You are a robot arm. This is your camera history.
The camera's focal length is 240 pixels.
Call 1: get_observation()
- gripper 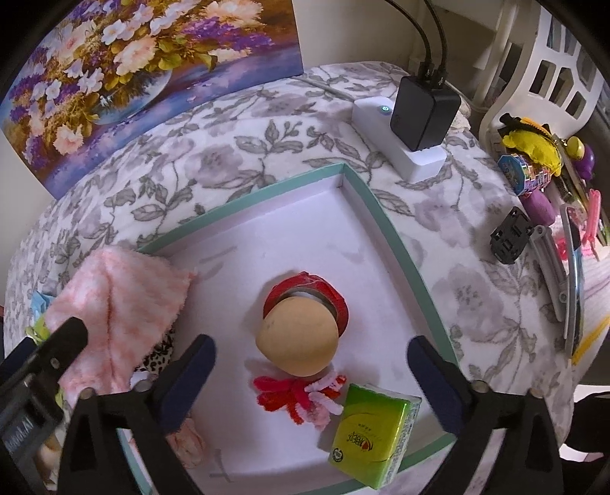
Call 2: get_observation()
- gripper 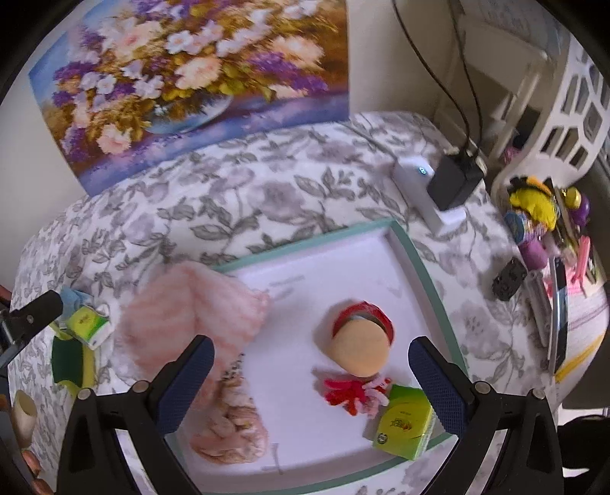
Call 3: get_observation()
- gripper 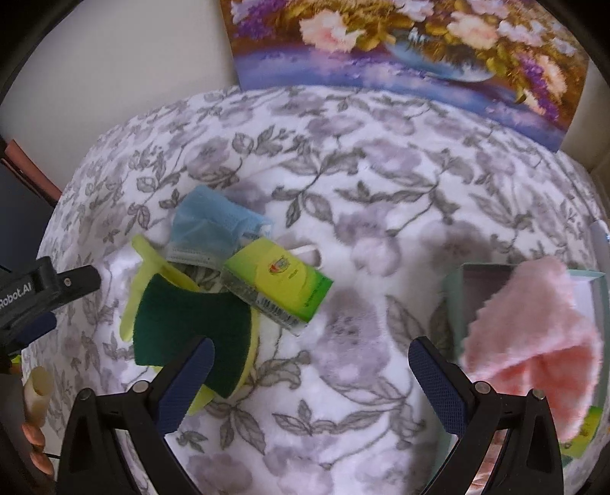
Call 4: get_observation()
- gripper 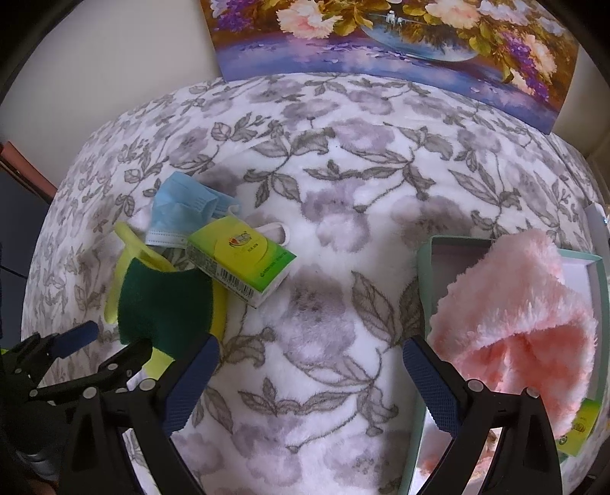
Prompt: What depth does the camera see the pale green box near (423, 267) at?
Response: Roughly 5.7 in.

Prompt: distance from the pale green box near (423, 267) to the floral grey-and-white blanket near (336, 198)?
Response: Roughly 3.5 in.

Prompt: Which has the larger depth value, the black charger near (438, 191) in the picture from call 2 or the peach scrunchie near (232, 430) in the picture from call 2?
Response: The black charger.

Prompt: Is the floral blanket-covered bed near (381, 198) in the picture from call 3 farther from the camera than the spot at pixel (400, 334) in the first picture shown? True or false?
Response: True.

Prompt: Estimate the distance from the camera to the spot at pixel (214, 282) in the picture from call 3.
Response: Roughly 7.4 in.

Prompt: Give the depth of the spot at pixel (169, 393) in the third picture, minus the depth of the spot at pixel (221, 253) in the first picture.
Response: -5.0 in.

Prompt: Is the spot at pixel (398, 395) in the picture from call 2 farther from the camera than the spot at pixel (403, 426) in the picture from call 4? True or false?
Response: True.

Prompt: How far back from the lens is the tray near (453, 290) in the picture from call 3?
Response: Roughly 5.7 in.

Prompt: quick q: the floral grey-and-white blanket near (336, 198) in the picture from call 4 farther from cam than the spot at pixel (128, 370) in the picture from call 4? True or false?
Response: True.

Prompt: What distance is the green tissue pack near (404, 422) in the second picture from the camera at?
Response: Roughly 5.9 in.

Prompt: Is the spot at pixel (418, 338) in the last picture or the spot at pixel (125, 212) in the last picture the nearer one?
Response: The spot at pixel (418, 338) in the last picture.

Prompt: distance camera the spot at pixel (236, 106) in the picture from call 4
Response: Roughly 9.9 in.

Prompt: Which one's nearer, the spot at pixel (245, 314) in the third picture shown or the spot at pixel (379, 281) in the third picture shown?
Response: The spot at pixel (245, 314) in the third picture shown.

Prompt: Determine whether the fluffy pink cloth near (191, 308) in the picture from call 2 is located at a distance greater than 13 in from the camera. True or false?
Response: False.

